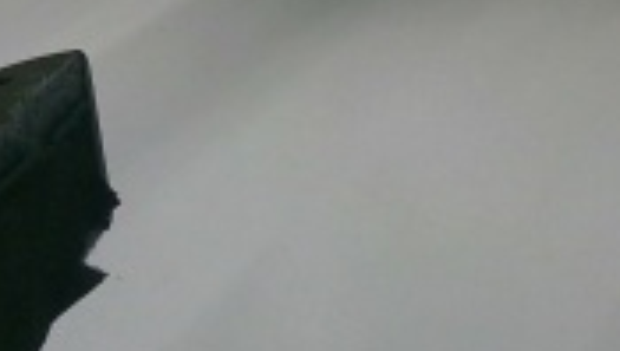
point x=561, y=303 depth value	16.8 cm
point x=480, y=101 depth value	22.7 cm
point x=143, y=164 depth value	23.1 cm
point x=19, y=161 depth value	8.0 cm
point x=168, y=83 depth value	26.1 cm
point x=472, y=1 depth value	26.9 cm
